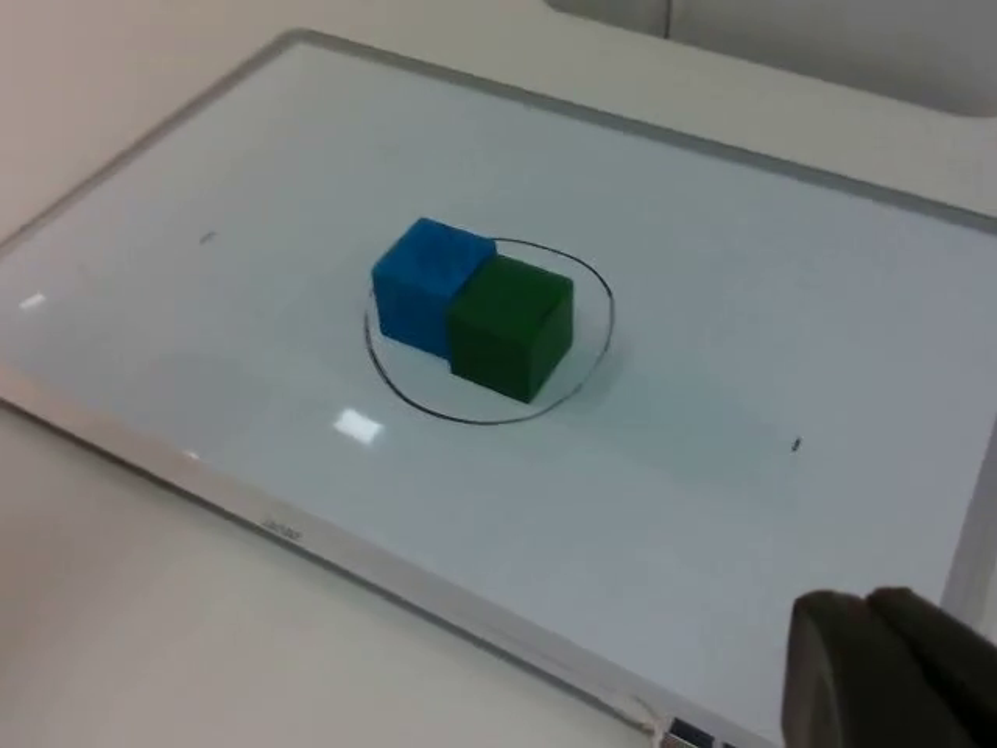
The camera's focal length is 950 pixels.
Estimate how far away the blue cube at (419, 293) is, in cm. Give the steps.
Physical size ≈ 6.7 cm
Opposite edges: (398, 340), (449, 228)
Size in pixels = sqrt((449 - 398)^2 + (340 - 228)^2) = 123 px
Distance = focal length * physical size / size in pixels = 950 * 6.7 / 123 = 51.7 cm
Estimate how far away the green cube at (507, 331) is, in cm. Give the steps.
Physical size ≈ 6.7 cm
Opposite edges: (486, 386), (533, 267)
Size in pixels = sqrt((533 - 486)^2 + (386 - 267)^2) = 128 px
Distance = focal length * physical size / size in pixels = 950 * 6.7 / 128 = 49.7 cm
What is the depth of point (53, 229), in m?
0.615
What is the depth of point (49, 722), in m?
0.398
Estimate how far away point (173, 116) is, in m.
0.692
